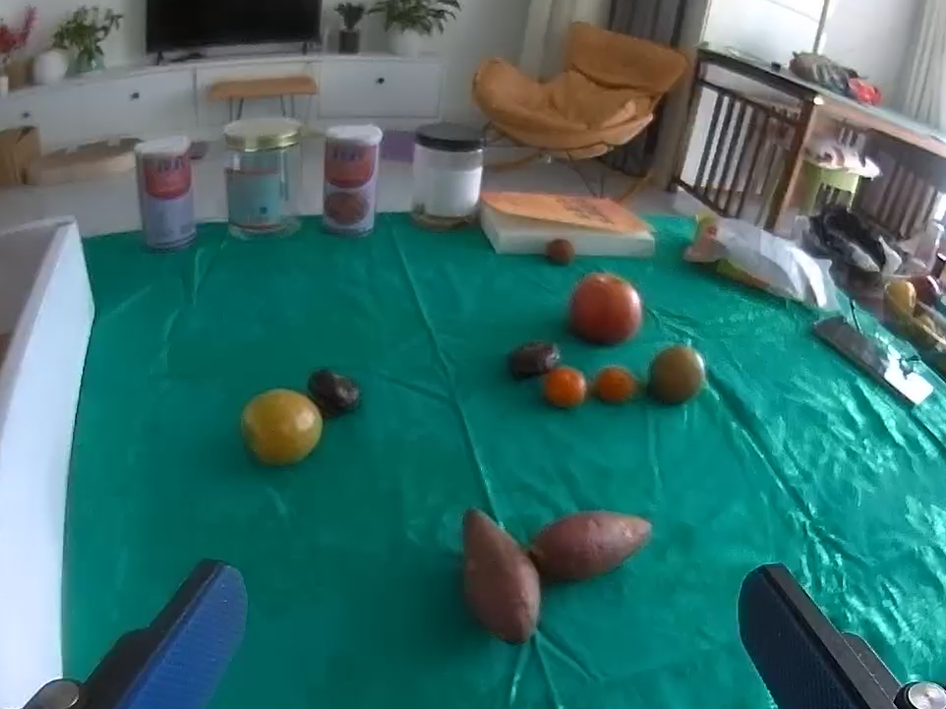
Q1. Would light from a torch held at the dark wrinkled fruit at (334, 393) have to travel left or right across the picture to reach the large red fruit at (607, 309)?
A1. Right.

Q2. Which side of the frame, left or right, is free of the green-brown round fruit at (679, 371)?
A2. Left.

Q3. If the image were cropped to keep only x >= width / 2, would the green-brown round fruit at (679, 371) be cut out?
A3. No.

